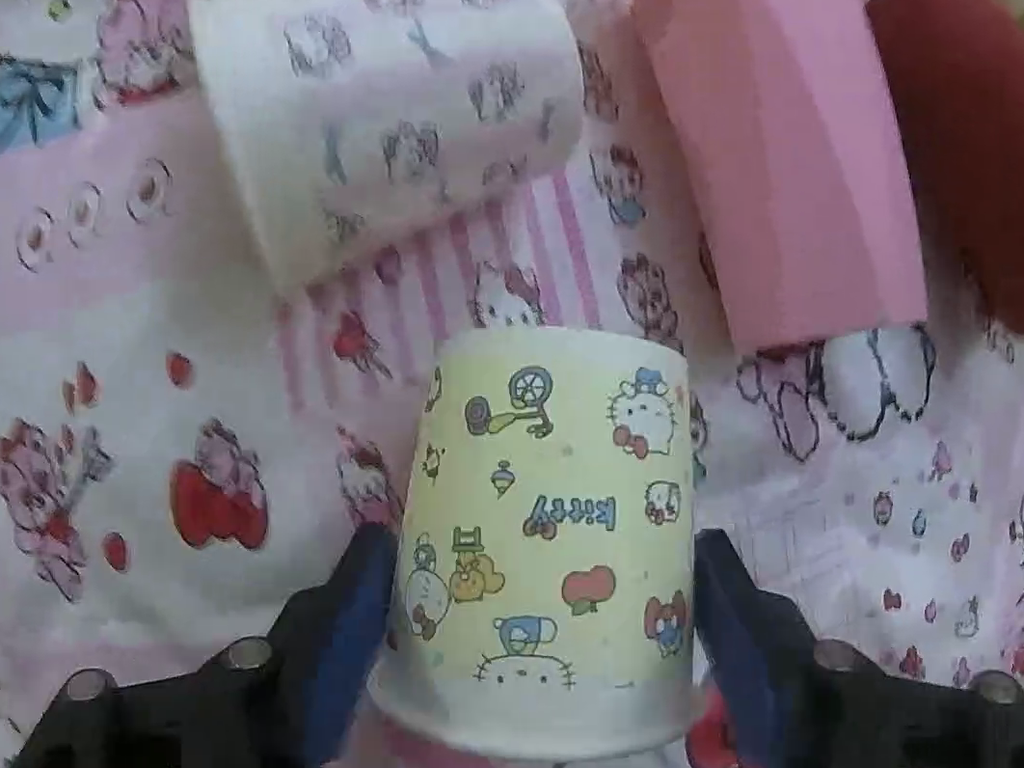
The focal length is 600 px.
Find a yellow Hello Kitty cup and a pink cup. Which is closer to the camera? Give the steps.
Yellow Hello Kitty cup: at (538, 637), depth ≈ 8.8 cm
Pink cup: at (747, 10), depth ≈ 10.9 cm
Comparison: 8.8 < 10.9
Closer to the camera: yellow Hello Kitty cup
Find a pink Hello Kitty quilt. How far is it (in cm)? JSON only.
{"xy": [62, 441], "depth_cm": 12.4}
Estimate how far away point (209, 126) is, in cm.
13.5
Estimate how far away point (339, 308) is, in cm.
14.0
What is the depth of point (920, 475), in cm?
16.5
